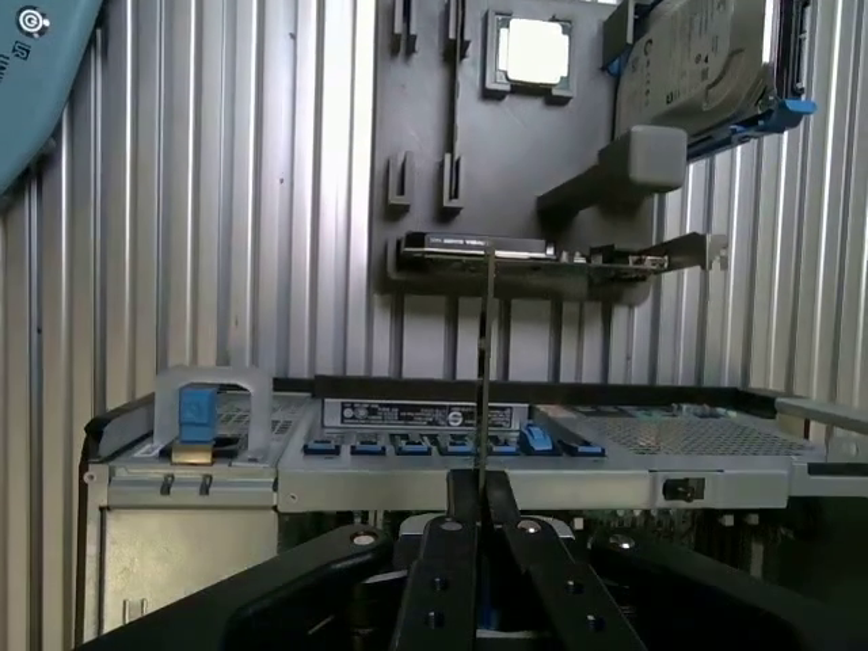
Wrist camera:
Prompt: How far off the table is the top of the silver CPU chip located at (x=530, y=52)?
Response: 22 mm

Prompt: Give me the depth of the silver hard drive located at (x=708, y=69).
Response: 286 mm

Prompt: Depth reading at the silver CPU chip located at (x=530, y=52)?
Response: 365 mm

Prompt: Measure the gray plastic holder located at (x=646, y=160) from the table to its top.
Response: 144 mm

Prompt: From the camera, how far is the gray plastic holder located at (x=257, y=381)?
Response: 240 mm

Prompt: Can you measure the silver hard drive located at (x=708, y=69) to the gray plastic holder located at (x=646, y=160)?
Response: 86 mm

